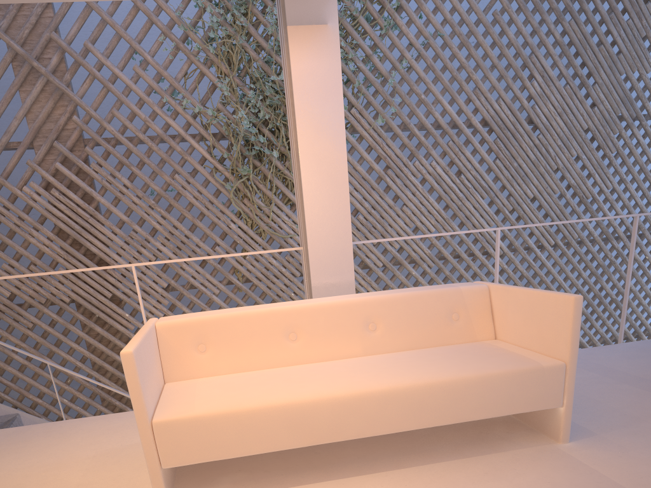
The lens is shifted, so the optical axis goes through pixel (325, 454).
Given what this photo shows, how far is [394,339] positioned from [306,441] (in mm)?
479

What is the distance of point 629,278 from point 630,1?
258 centimetres

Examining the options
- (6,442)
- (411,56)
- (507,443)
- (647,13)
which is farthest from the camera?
(647,13)

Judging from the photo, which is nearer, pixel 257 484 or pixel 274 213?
pixel 257 484

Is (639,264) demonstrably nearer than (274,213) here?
No

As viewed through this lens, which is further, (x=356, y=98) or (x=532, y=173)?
(x=532, y=173)

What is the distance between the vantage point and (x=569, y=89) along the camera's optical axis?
335 centimetres

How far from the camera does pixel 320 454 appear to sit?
1350 mm

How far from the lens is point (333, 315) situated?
1417 millimetres

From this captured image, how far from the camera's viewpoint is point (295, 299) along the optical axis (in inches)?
130

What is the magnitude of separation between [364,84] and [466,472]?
2.88 metres

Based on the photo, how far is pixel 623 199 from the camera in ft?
12.3

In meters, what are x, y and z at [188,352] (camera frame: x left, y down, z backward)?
(0.36, -0.27, -1.36)

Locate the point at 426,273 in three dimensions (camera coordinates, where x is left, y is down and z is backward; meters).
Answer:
(-0.69, -1.23, -3.56)

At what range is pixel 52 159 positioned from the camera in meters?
2.75

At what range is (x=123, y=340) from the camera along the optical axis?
10.4 feet

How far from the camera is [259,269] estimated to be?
125 inches

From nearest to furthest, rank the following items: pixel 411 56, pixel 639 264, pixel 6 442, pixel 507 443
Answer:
pixel 507 443
pixel 6 442
pixel 411 56
pixel 639 264

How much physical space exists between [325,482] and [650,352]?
1.52m

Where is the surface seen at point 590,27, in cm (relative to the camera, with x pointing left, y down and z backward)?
(-219, -353, -432)

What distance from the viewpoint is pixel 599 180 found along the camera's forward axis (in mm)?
3639

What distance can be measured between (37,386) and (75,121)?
1403 mm

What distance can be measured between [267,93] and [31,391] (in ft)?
10.3
